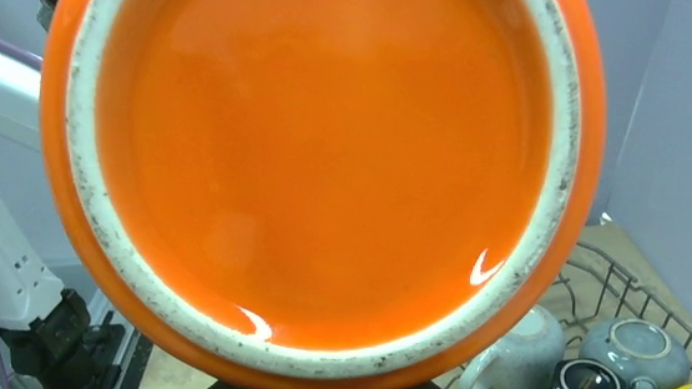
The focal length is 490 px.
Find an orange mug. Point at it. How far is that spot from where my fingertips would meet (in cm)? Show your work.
Where the fingertips would meet: pixel (325, 314), depth ≈ 15.0 cm
Orange mug: pixel (324, 165), depth ≈ 7.7 cm
Ahead = object depth − fingertip depth = 7.7 − 15.0 = -7.3 cm
Right of the fingertips ≈ 0.1 cm
Down from the fingertips ≈ -3.1 cm
Distance = √(ahead² + right² + down²) = √((-7.3)² + 0.1² + (-3.1)²) = 7.9 cm
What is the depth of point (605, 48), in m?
0.64
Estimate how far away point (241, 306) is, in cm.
7.9
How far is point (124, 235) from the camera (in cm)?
7.1
